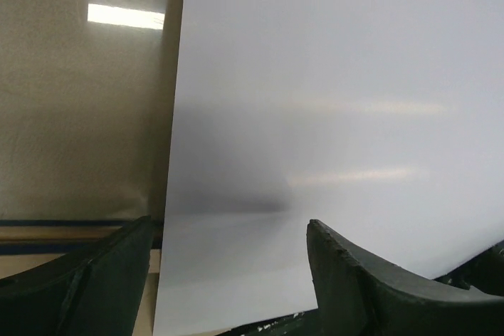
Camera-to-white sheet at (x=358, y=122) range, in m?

Approximately 0.213 meters.

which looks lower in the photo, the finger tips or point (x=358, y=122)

The finger tips are lower in the photo.

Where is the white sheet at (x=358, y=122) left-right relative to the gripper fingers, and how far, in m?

Probably 0.086 meters to the right.

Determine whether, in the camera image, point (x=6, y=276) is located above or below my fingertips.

Point (x=6, y=276) appears below the fingertips in the camera image.

